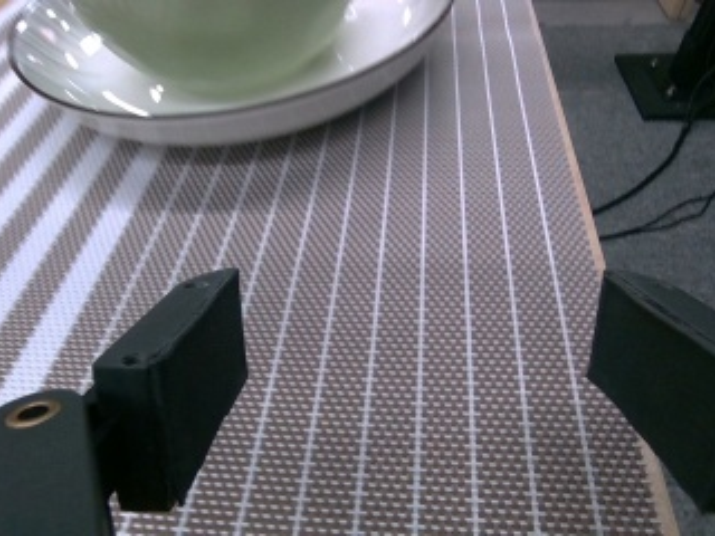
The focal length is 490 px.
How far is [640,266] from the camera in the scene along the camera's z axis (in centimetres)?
92.1

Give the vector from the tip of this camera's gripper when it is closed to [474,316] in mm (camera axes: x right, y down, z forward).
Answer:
(19, 5, 22)

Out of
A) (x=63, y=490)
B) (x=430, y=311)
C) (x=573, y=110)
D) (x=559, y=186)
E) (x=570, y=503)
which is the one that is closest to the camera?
(x=63, y=490)

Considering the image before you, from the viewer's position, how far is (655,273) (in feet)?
2.975

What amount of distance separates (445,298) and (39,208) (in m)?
0.149

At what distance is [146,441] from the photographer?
0.065 m

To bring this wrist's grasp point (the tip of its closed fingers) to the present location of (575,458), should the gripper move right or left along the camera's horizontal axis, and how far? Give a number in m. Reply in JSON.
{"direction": "right", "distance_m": 0.036}

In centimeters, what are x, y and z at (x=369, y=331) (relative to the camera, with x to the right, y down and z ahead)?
(0.4, 1.8, 13.4)

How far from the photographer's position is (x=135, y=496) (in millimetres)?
67

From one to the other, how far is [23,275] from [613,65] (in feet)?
5.138

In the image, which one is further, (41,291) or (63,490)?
(41,291)

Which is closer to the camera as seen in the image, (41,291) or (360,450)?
(360,450)

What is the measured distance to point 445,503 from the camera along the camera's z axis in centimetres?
10.6

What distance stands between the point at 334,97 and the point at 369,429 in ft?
0.339

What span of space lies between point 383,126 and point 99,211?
0.357 feet

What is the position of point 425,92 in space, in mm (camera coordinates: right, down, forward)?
(29, -74, 202)

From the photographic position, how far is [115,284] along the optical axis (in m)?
0.153

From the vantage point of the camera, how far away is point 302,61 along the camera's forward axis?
0.613 ft

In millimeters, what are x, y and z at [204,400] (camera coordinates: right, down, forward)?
(-23, 20, 75)

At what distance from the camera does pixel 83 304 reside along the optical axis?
150mm

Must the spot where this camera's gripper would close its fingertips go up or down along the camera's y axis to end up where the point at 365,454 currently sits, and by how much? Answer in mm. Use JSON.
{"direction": "down", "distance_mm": 35}

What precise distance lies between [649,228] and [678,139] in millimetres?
320

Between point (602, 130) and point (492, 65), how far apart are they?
1.140m

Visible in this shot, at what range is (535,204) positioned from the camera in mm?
158

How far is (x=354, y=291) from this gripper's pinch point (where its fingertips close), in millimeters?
35

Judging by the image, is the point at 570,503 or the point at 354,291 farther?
the point at 354,291

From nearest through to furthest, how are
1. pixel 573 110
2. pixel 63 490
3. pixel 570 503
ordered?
pixel 63 490
pixel 570 503
pixel 573 110
